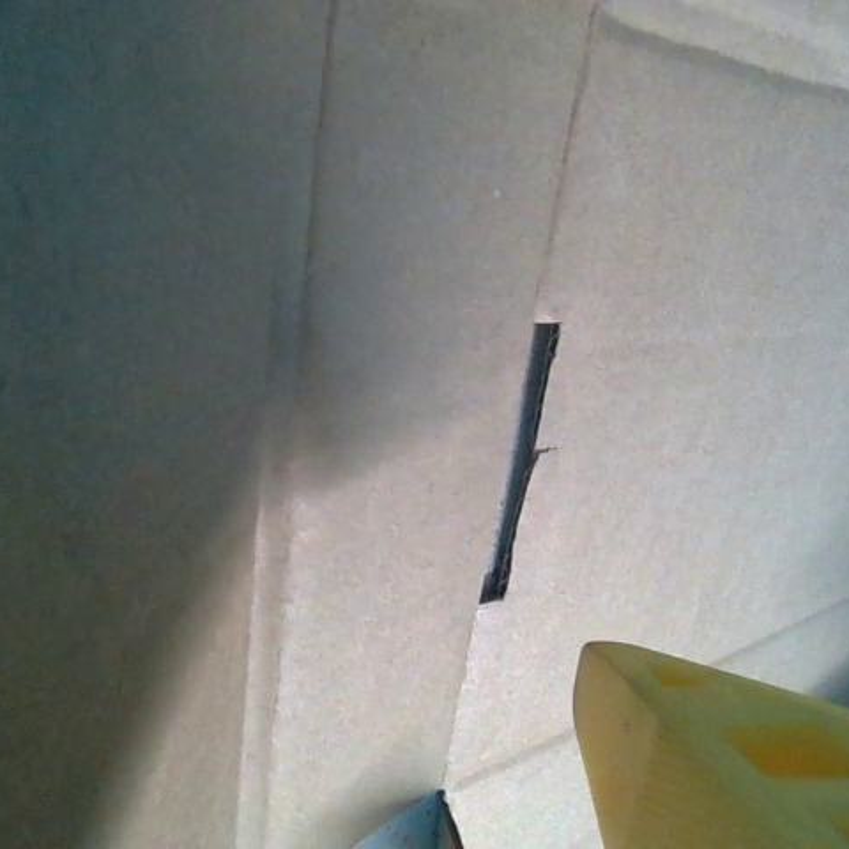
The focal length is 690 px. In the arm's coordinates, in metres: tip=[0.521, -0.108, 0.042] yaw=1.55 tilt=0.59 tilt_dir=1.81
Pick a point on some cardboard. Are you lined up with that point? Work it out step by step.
Cardboard: pixel (221, 255)
Spot straight below the gripper: (276, 588)
Error right in the image: about -0.006 m
Error up in the image: about 0.054 m
Image right, in the arm's axes = (cos(yaw), sin(yaw)) = (cos(1.55), sin(1.55)) = (0.021, 1.000)
Image up, in the arm's axes = (-sin(yaw), cos(yaw)) = (-1.000, 0.021)
Move = error right * image right + error up * image up = -0.006 * (0.021, 1.000) + 0.054 * (-1.000, 0.021) = (-0.054, -0.005) m
Target = tip + move = (0.521, -0.108) + (-0.054, -0.005) = (0.467, -0.113) m
Distance to move = sqrt((-0.054)^2 + (-0.005)^2) = 0.054 m
Lined up (within 0.02 m)? 0.054 >= 0.02, so no
